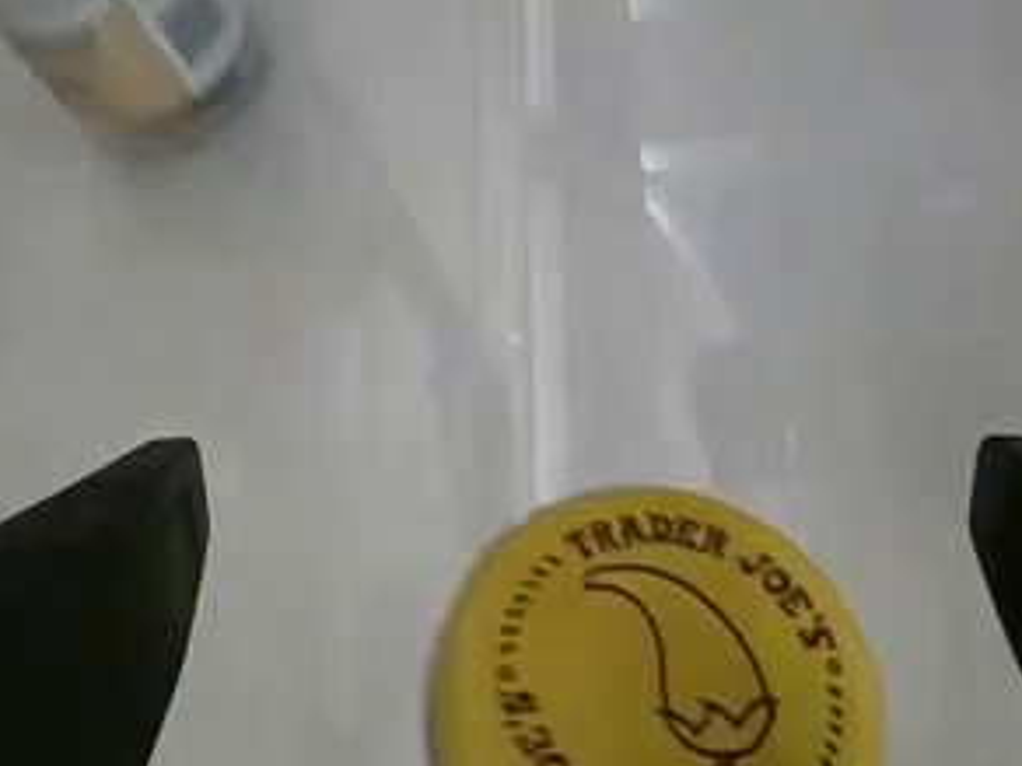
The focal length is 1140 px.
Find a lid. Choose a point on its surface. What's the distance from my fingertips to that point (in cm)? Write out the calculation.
Where the fingertips would meet: at (608, 483), depth ≈ 10.9 cm
Lid: at (656, 704), depth ≈ 11.9 cm
Forward = object depth - fingertip depth = 11.9 - 10.9 = 1.0 cm
Right of the fingertips ≈ 0.6 cm
Down from the fingertips ≈ 2.5 cm
Total distance = √(forward² + right² + down²) = √(1.0² + 0.6² + 2.5²) = 2.8 cm
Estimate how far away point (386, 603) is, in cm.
24.8
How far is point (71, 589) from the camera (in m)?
0.079
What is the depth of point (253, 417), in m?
0.276
